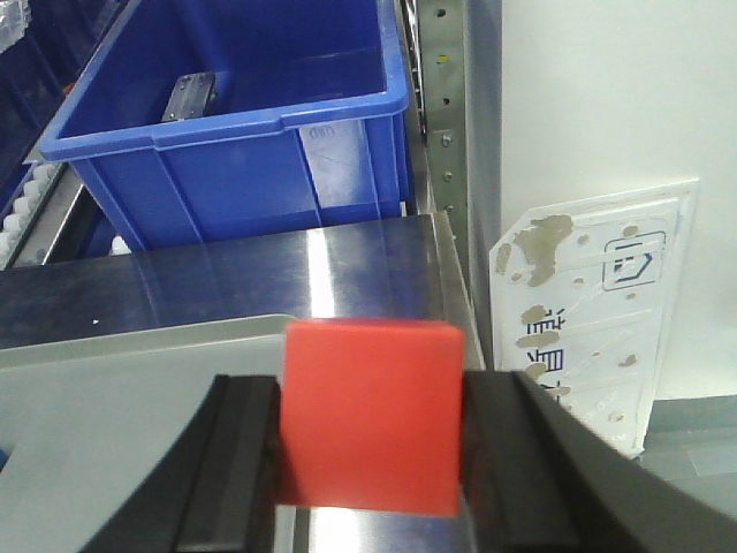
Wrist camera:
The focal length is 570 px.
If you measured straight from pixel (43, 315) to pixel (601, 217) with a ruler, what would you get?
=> Close to 0.728 meters.
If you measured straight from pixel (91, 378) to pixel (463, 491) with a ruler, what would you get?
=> Close to 0.434 meters.
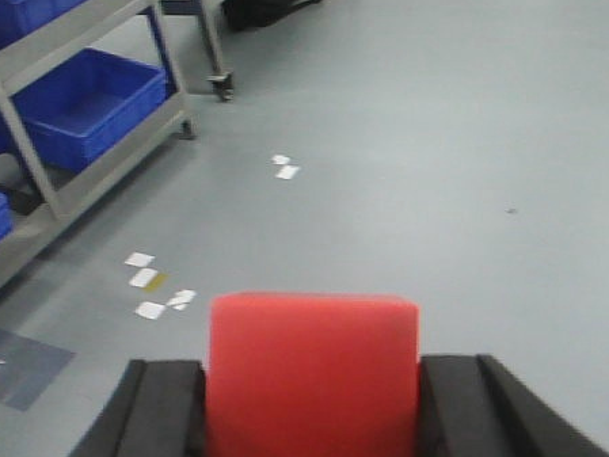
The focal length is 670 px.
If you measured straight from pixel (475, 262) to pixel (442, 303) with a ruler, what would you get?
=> Close to 0.149 meters.
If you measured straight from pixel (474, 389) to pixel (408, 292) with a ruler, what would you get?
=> Close to 1.428 meters.
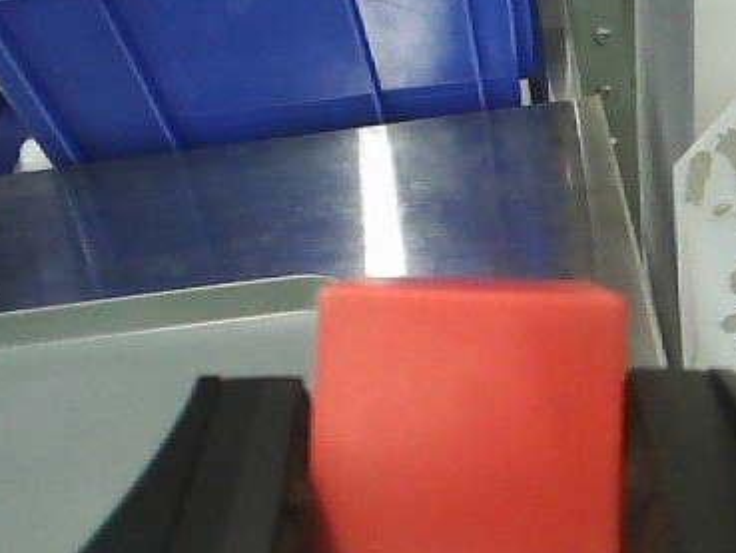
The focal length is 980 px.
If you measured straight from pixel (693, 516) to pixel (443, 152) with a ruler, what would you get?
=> Close to 0.476 meters.
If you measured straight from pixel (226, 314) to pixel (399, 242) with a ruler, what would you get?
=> Close to 0.093 meters.
